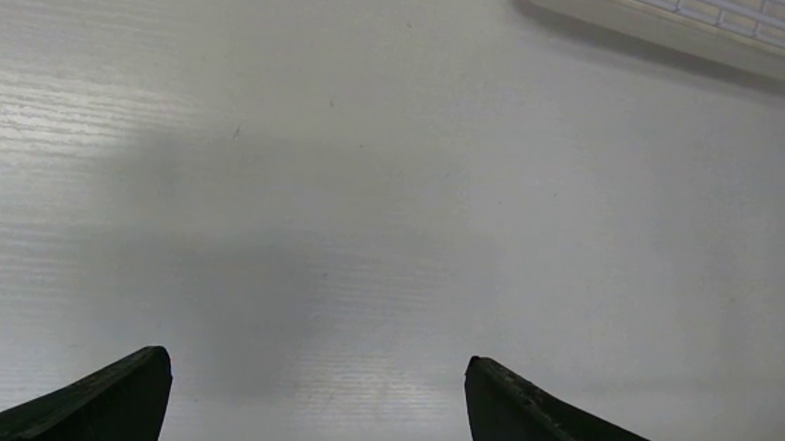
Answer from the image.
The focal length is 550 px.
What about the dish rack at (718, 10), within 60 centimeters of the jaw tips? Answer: Yes.
